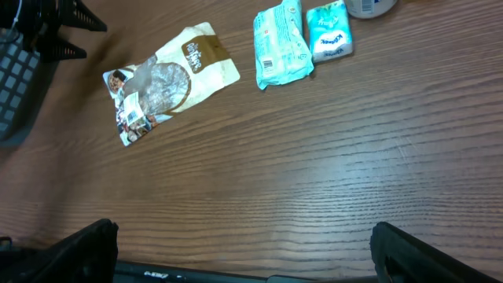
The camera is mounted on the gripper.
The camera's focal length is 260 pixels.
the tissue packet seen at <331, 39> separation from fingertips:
12 inches
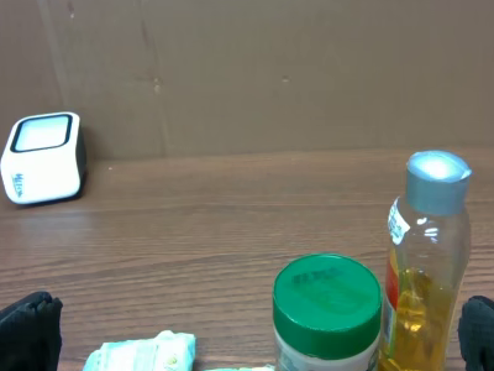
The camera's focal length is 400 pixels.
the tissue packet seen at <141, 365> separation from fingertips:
8 inches
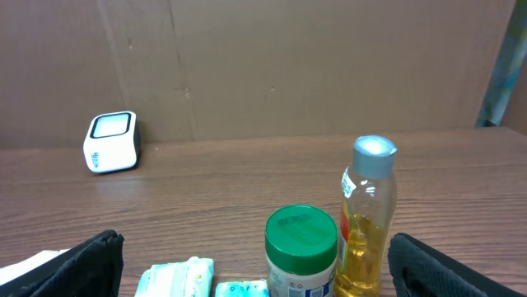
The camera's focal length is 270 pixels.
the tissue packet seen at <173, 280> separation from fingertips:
8 inches
